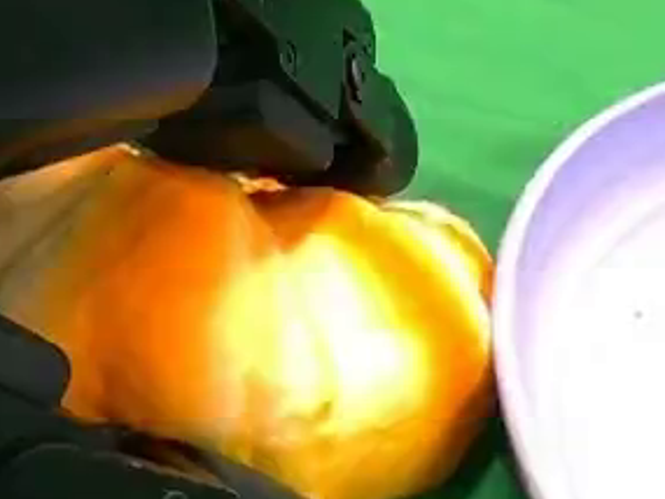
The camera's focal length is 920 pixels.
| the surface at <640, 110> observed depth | 19.1cm |
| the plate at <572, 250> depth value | 17.9cm |
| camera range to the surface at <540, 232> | 16.8cm |
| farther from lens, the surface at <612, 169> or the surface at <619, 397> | The surface at <612, 169> |
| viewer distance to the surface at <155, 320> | 11.1cm |
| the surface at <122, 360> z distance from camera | 10.9cm |
